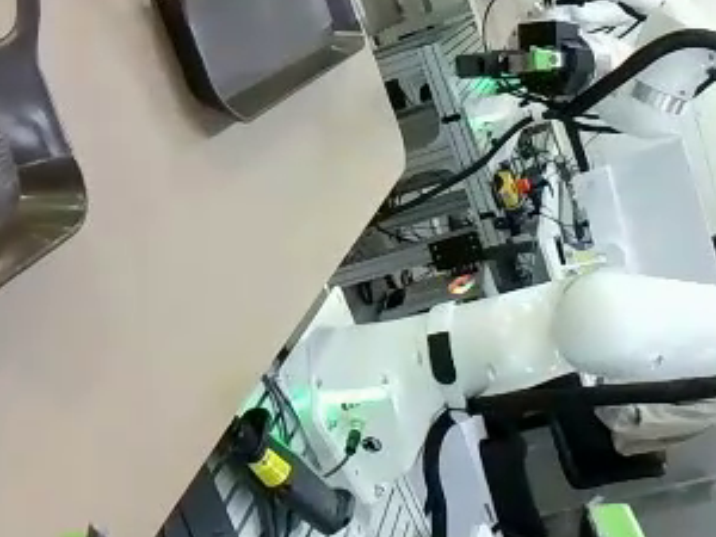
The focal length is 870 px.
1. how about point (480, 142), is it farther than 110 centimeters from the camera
yes
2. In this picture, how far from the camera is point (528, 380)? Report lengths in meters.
It's roughly 0.910 meters from the lens.
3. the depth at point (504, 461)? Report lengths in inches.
Roughly 100.8 inches from the viewpoint.
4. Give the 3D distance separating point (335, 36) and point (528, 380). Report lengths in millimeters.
Somewhere around 422 millimeters.
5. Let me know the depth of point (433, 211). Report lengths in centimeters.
The camera is 266.1 centimeters from point (433, 211).
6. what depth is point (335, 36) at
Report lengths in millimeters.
About 902 millimeters.
